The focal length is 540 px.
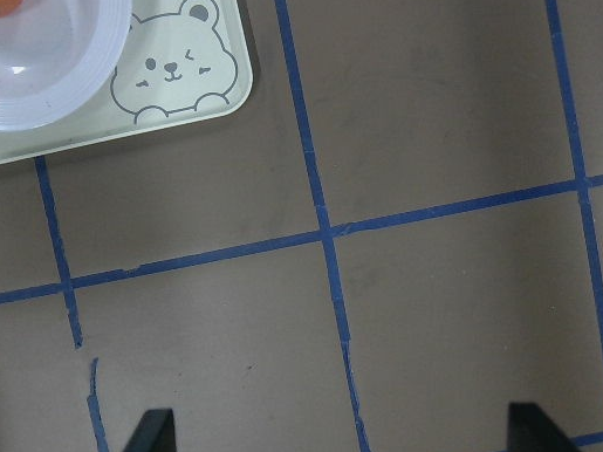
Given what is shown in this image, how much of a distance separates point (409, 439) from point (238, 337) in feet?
0.61

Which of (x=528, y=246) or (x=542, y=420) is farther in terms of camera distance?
(x=528, y=246)

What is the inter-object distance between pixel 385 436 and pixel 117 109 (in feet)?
1.28

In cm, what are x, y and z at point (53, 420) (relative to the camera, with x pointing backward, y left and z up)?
(-50.8, 23.2, -18.2)

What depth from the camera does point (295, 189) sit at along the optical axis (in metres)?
0.50

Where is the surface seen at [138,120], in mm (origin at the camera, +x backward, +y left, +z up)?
(-489, 147, 96)

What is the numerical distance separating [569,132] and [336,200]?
0.716ft

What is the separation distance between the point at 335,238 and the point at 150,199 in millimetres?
172

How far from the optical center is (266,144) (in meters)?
0.49

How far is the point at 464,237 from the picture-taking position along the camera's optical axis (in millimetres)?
499

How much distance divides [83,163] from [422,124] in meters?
0.31

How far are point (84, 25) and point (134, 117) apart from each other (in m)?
0.09

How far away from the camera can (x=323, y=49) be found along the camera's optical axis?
48.7 centimetres

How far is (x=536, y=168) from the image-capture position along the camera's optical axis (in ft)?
1.62

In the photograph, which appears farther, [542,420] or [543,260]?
[543,260]

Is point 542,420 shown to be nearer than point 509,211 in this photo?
Yes

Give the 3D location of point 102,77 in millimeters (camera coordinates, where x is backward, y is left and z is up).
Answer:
(-475, 174, 130)

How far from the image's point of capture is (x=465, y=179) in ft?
1.62

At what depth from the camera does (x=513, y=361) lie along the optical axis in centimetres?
50.8

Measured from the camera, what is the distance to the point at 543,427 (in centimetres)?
13.0

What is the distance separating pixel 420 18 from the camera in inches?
19.06
